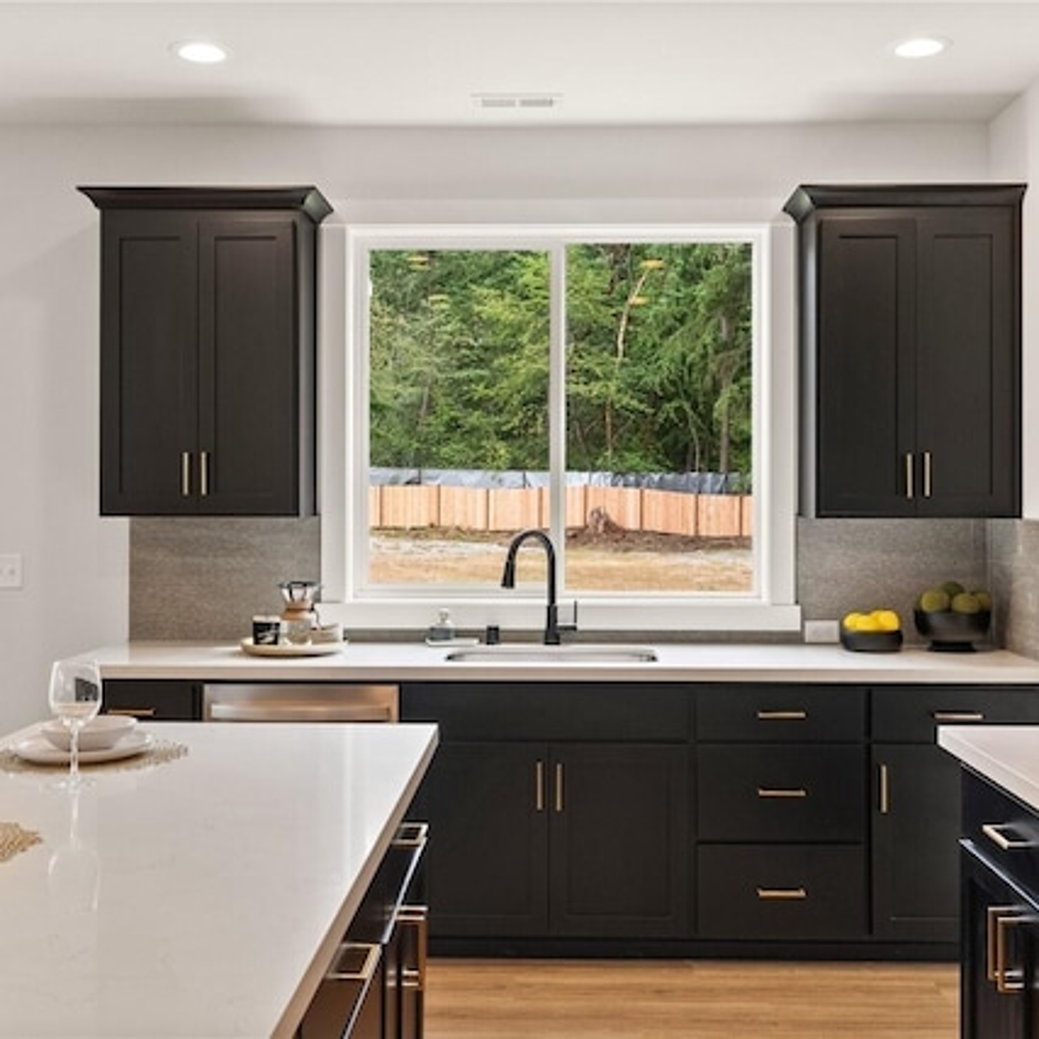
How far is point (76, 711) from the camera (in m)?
2.000
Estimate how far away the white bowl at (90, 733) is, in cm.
218.2
